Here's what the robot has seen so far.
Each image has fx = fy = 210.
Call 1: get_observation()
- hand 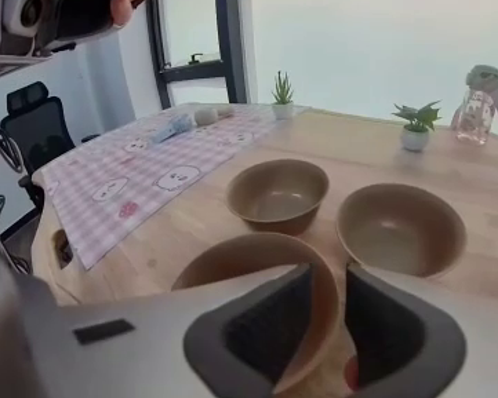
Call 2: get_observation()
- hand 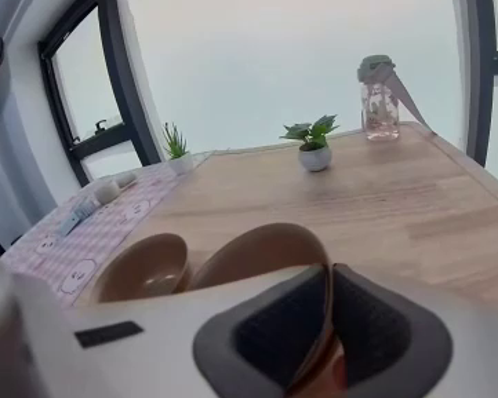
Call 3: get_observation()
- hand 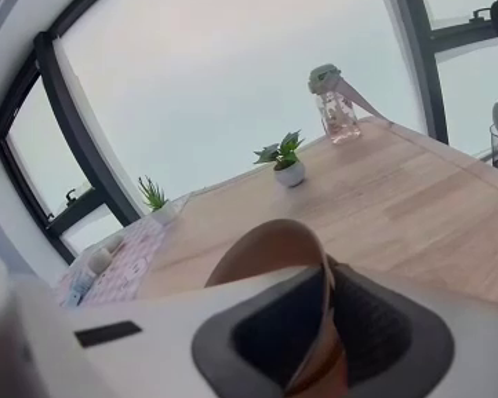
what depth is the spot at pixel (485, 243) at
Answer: The depth is 11 cm.
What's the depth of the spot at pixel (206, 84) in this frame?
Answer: The camera is 84 cm from the spot at pixel (206, 84).
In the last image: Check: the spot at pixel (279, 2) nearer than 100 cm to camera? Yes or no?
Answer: yes
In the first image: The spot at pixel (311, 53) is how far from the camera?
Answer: The depth is 81 cm.
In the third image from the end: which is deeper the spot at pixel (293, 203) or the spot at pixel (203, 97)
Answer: That's the spot at pixel (203, 97).
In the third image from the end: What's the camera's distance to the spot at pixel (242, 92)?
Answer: That's 119 cm.
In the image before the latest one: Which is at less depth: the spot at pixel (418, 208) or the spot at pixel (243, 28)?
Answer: That would be the spot at pixel (418, 208).
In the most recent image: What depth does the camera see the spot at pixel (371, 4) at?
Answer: 53 cm or so.
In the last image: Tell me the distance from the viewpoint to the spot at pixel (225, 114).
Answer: It's 90 cm away.
